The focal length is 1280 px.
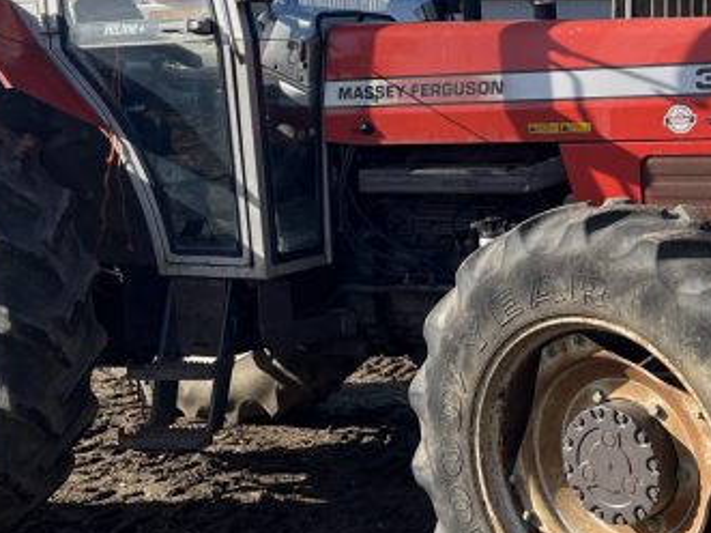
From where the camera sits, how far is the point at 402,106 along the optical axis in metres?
4.06

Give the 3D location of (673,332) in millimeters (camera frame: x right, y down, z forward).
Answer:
(736, 152, 2932)

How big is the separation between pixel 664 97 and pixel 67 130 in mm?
2015

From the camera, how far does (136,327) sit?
449 cm

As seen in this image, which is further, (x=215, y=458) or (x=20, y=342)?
(x=215, y=458)

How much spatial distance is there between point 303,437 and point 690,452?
2514 mm

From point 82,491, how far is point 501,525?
2.02 meters

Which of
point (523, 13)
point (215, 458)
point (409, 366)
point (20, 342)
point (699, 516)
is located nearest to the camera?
point (699, 516)

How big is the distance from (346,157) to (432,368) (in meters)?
1.09

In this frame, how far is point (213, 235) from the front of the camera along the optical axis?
14.0ft

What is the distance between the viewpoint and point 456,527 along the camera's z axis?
3383 mm

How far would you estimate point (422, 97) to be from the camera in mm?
4033

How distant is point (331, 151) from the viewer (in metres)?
4.26

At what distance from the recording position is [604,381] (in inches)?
131

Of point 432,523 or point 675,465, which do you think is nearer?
point 675,465

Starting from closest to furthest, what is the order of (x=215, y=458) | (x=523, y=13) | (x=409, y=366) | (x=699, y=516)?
(x=699, y=516), (x=215, y=458), (x=409, y=366), (x=523, y=13)

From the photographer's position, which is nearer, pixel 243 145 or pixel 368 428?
pixel 243 145

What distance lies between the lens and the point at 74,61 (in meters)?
4.39

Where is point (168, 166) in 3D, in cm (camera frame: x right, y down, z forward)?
(-62, -34, 432)

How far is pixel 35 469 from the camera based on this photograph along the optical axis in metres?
3.96

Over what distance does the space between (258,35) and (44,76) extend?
80 cm

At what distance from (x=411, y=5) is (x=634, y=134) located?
124 cm

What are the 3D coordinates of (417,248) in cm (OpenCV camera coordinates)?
(21, -6, 430)
